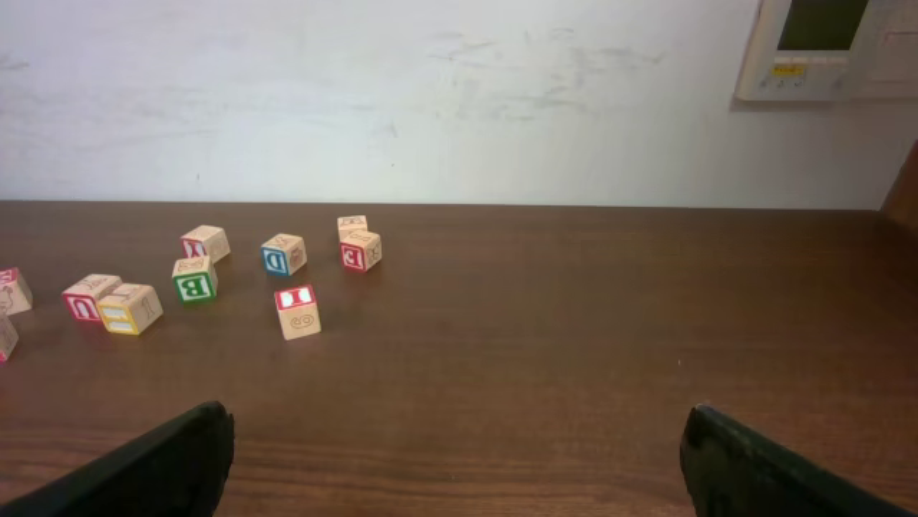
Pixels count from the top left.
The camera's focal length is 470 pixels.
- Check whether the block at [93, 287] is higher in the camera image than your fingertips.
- yes
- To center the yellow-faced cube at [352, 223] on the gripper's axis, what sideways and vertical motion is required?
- left: 0.114 m, then down: 0.106 m
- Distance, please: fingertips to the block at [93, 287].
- 0.431 m
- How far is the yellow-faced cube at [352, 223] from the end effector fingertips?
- 0.432 m
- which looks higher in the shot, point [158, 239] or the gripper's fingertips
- point [158, 239]
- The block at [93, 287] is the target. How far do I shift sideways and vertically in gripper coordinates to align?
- left: 0.311 m, then down: 0.117 m
